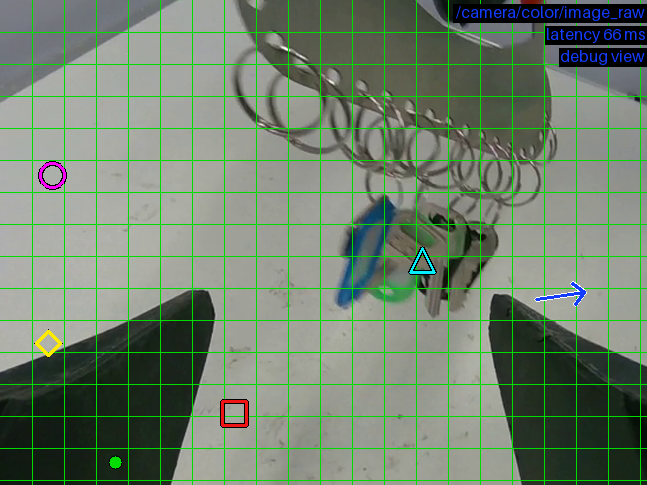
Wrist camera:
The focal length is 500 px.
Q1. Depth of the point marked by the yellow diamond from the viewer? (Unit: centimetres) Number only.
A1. 37.0

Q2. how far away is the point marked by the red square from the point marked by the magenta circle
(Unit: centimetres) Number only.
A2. 28.0

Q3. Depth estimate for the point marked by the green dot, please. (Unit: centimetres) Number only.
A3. 9.8

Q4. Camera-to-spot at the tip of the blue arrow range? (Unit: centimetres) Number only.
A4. 44.4

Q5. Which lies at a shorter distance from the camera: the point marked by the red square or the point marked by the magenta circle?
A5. point marked by the red square

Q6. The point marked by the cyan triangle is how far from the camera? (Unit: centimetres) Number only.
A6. 19.6

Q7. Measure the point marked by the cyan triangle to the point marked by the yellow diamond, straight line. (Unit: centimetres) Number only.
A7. 29.8

